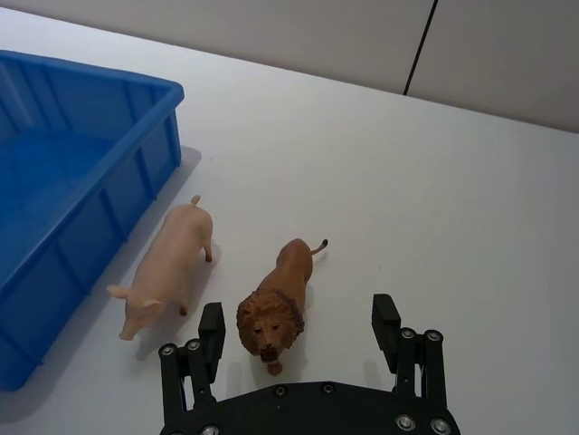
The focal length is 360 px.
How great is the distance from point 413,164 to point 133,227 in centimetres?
27.0

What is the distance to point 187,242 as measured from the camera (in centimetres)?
21.8

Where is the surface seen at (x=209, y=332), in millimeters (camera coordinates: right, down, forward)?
(-34, 50, 156)

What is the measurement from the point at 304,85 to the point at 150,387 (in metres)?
0.379

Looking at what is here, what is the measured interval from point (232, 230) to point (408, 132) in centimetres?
23.5

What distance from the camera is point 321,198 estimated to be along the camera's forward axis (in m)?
0.320

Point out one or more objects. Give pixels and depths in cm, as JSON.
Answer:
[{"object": "box", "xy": [137, 173], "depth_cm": 26.3}, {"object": "pig", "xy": [173, 266], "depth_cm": 20.7}]

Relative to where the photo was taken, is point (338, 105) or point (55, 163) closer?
point (55, 163)

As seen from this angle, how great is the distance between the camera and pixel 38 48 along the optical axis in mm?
468

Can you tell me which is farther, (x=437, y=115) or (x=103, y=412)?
(x=437, y=115)

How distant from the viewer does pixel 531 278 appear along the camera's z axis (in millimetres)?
271

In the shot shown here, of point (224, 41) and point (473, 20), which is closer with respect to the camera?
point (473, 20)

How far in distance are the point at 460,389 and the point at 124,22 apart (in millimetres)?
599

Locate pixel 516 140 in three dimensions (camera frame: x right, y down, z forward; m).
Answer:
(0.257, -0.087, 0.397)

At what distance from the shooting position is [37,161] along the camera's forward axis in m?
0.315

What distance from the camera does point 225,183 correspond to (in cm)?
32.4

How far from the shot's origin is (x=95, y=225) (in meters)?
0.225

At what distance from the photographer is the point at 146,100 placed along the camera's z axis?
0.303m
